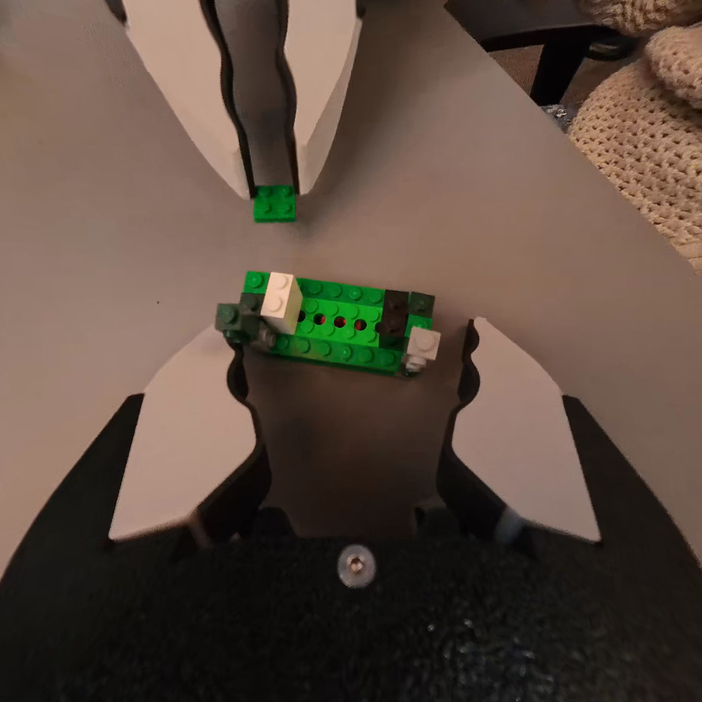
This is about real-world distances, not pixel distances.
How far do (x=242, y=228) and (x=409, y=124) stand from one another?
0.336 ft

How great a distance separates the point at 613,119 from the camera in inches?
9.28

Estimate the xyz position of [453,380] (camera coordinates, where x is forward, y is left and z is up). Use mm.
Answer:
(138, -43, -12)

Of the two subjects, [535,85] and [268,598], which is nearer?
[268,598]

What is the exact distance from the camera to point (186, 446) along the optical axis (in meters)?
0.073

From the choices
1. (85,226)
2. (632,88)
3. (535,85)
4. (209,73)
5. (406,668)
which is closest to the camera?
(406,668)

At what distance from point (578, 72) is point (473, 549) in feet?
5.239

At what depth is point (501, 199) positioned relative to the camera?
0.156 meters

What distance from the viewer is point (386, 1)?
0.184 m

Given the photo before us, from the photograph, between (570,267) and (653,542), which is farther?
(570,267)

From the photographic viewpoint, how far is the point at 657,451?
130 millimetres

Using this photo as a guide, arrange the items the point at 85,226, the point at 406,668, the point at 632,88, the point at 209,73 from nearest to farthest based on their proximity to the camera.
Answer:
the point at 406,668
the point at 209,73
the point at 85,226
the point at 632,88

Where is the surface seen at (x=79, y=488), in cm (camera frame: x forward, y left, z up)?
(6.5, 5.3, -2.7)

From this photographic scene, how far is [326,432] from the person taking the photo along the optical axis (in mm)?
134

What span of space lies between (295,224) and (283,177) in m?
0.028

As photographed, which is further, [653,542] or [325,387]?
[325,387]

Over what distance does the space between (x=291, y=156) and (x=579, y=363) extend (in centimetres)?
14.3

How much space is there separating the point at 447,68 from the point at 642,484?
21.1cm

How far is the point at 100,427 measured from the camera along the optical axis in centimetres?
13.6

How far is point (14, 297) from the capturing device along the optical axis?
0.149m

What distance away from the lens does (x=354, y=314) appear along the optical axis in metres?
0.123

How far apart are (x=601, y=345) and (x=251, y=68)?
0.227 meters

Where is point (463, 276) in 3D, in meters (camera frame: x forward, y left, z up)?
(0.148, -0.051, 0.034)
